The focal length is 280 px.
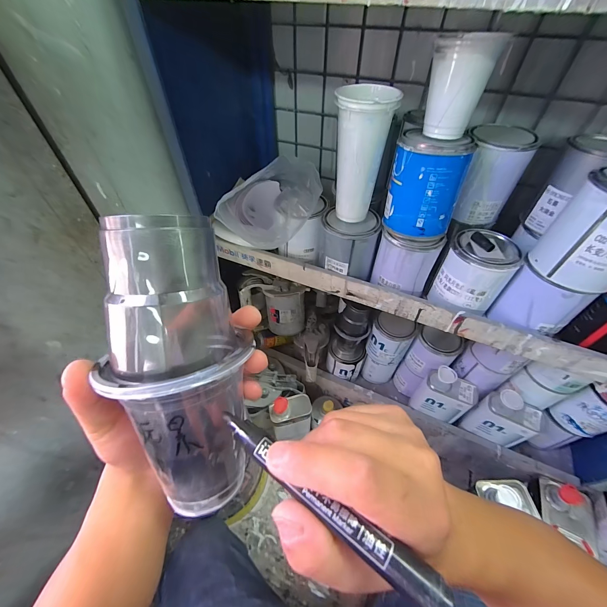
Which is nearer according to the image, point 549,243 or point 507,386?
point 549,243

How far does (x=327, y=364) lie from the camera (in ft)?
2.774

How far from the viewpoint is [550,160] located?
0.483 meters

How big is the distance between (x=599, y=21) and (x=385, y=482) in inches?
24.68

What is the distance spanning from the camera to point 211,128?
0.574 m

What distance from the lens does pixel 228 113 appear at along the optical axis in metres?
0.595

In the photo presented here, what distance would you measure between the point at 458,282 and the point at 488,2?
1.115 feet

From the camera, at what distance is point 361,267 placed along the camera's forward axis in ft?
1.767

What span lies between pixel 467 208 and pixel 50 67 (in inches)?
23.69

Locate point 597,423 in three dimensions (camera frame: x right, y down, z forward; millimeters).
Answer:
(634, 258, 595)

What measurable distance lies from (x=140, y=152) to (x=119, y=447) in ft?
1.422

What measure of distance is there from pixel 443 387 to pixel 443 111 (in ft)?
1.922

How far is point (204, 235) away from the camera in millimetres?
166

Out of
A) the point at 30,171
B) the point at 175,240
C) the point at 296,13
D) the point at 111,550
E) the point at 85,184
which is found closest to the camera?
the point at 175,240

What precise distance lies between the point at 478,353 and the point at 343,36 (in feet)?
2.275

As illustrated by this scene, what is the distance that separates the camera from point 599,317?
0.419 metres

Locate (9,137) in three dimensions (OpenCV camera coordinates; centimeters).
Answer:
(-31.5, -17.8, 29.6)

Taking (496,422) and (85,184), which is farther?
(496,422)

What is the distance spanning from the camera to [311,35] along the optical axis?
20.12 inches

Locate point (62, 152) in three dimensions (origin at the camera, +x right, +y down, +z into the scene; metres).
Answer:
(-0.299, -0.188, 0.343)

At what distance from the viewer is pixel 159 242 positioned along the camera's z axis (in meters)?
0.150

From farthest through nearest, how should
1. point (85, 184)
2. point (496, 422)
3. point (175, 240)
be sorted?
point (496, 422), point (85, 184), point (175, 240)

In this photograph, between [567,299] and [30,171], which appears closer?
[30,171]
